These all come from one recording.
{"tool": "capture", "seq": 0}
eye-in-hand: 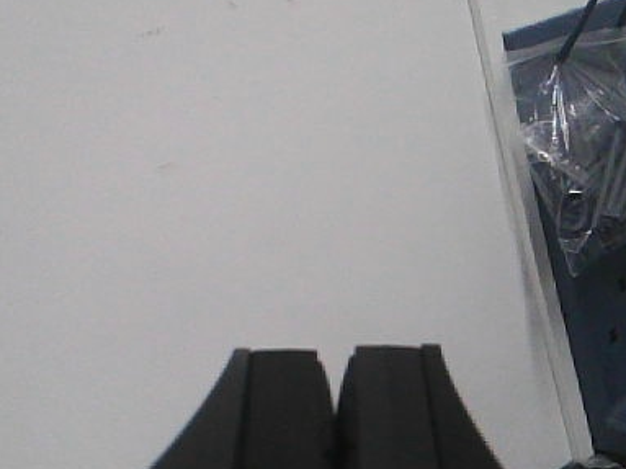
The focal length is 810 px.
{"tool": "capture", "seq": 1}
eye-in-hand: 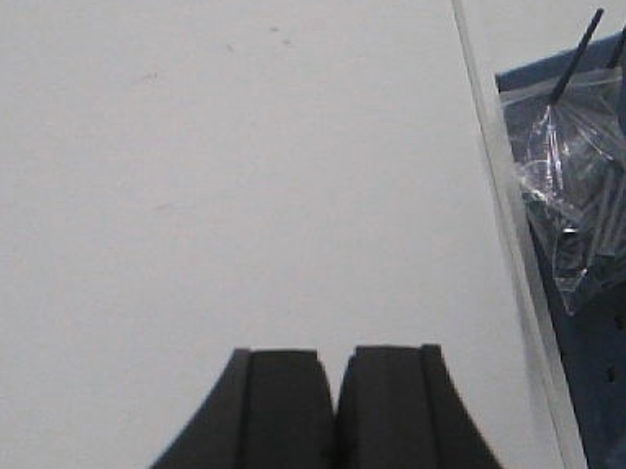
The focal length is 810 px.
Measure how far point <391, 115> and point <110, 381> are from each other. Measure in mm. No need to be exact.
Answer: 407 mm
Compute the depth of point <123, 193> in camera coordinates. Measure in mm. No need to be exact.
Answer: 739 mm
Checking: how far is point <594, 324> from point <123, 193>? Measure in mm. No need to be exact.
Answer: 620 mm
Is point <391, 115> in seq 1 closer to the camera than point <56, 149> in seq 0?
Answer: no
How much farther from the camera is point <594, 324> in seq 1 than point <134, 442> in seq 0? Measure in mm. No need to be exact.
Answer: 261 mm
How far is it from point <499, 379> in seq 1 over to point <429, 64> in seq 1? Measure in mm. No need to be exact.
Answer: 391 mm
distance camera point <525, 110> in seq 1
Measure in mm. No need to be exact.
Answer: 958 mm
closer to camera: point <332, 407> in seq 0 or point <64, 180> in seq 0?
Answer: point <332, 407> in seq 0
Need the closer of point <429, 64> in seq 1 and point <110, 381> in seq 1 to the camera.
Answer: point <110, 381> in seq 1
